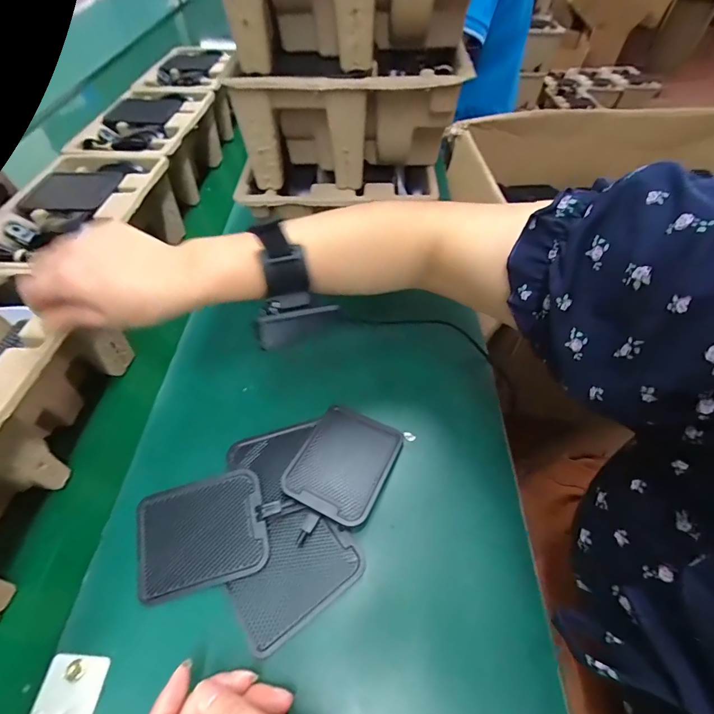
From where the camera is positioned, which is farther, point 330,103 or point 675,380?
point 330,103

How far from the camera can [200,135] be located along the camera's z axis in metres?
0.65

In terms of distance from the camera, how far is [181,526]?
313 millimetres

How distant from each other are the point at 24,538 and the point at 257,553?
0.736 ft

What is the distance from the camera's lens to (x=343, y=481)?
33.3 cm

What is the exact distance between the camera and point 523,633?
14.81 inches

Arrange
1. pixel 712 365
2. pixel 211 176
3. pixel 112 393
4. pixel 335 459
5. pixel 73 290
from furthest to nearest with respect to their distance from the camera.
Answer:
pixel 211 176, pixel 112 393, pixel 335 459, pixel 73 290, pixel 712 365

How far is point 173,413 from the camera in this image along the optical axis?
1.293 feet

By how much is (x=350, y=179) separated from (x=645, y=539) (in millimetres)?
401

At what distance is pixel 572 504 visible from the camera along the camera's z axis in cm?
37.2

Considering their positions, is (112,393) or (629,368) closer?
(629,368)

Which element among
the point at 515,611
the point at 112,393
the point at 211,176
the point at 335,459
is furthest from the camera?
the point at 211,176

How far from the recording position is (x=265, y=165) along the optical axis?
0.41 metres

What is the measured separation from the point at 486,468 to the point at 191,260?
0.36 m

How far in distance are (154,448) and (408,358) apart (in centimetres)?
27.2

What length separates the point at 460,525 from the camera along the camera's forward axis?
1.402 ft

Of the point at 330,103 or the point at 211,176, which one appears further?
the point at 211,176

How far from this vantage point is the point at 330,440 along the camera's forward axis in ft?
1.18

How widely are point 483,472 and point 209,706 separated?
0.32 meters

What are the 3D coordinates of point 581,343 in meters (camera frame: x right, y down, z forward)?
(0.126, -0.008, 0.215)

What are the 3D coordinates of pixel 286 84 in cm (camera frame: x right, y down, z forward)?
(-6.3, -24.3, 34.3)

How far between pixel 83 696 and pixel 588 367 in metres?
0.38

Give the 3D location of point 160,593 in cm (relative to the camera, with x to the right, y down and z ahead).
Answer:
(-14.7, 17.7, 28.7)
